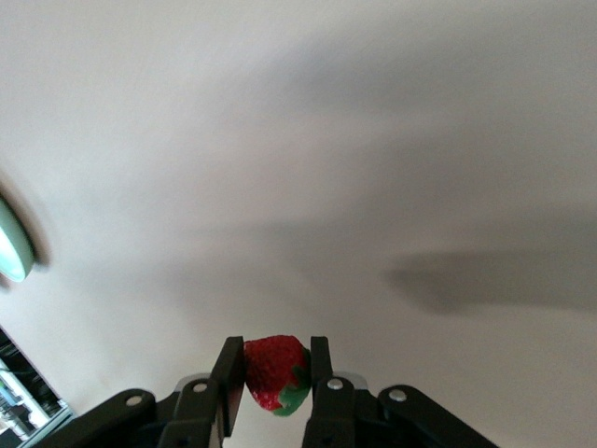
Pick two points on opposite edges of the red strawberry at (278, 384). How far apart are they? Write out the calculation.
Actual size ~ 3.2 cm
Edges: (275, 336), (281, 415)
Size in the image = sqrt((281 - 275)**2 + (415 - 336)**2) = 79 px
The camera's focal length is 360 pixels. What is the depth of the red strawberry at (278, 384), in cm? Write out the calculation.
Depth = focal length * actual size / size in the image = 360 * 3.2 / 79 = 14.6 cm
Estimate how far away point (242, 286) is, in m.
0.290
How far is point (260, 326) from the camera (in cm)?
30.5
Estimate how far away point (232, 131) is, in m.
0.216
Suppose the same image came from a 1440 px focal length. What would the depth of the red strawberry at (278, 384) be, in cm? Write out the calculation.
Depth = focal length * actual size / size in the image = 1440 * 3.2 / 79 = 58.3 cm
